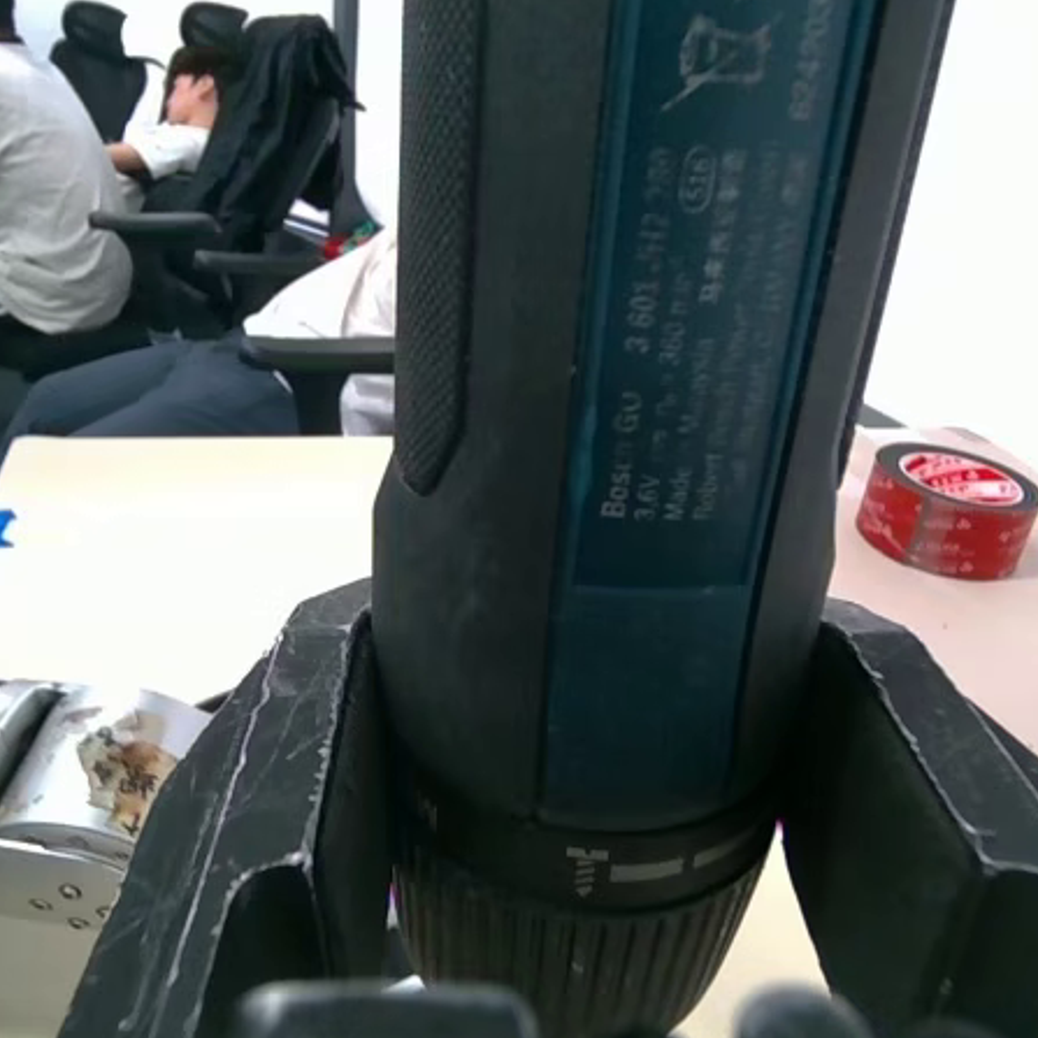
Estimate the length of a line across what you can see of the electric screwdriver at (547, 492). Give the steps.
Actual size ~ 3.2 cm
Edges: (383, 483), (832, 508)
Size in the image = sqrt((832 - 383)**2 + (508 - 483)**2) = 450 px
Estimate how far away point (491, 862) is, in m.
0.073
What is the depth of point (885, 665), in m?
0.070
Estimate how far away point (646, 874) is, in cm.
7.2
